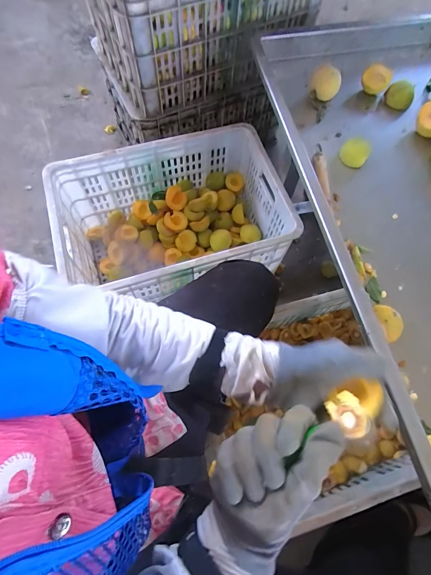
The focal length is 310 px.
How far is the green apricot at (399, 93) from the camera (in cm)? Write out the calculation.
Opposite edges: (399, 80), (399, 111)
Real span ≈ 6.7 cm
Span in the image = 111 − 80 = 31 px
Depth = focal length × real span ÷ span in the image = 310 × 6.7 ÷ 31 = 67.0 cm
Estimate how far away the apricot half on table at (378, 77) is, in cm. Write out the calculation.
Opposite edges: (376, 63), (376, 96)
Real span ≈ 7.1 cm
Span in the image = 96 − 63 = 33 px
Depth = focal length × real span ÷ span in the image = 310 × 7.1 ÷ 33 = 66.7 cm
